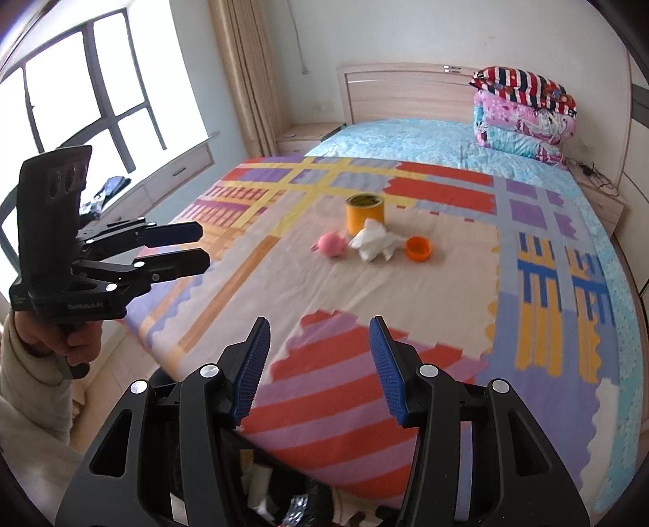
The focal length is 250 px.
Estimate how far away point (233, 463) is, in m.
0.321
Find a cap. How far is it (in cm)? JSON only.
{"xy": [419, 248], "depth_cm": 27.1}
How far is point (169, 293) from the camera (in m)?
0.311
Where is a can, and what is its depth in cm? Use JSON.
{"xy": [364, 214], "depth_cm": 27.8}
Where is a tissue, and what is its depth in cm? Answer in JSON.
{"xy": [375, 240], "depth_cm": 26.9}
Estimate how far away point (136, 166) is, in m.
1.566
